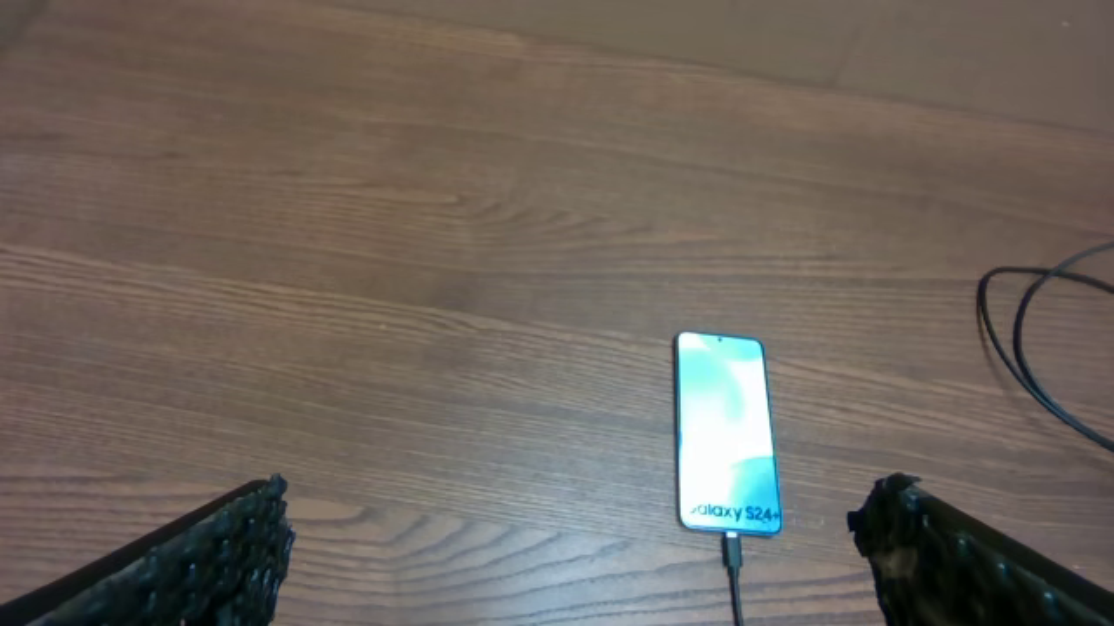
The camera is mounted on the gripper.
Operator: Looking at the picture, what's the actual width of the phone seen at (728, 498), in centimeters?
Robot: 7.5
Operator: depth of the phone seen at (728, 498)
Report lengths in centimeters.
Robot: 41.3
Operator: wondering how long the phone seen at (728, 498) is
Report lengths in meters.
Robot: 0.154
